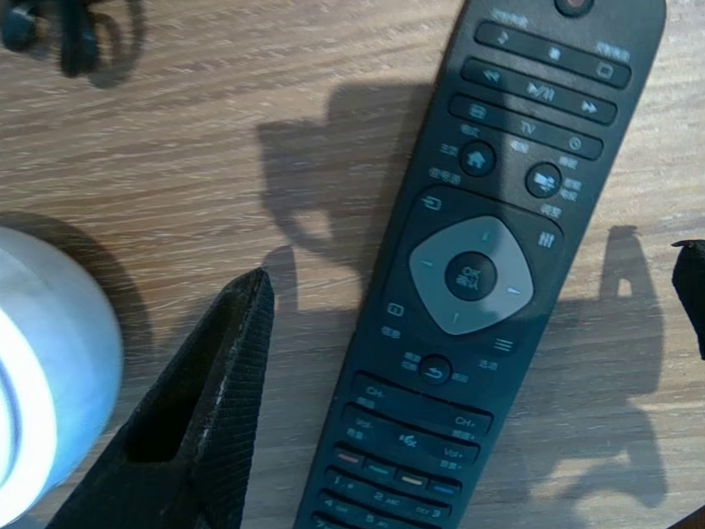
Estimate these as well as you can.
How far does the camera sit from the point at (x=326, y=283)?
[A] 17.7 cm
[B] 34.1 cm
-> [A] 17.7 cm
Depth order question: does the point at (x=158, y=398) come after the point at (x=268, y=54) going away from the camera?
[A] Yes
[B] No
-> [B] No
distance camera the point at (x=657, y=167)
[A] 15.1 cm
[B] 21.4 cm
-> [A] 15.1 cm
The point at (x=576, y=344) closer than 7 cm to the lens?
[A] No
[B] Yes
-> [A] No
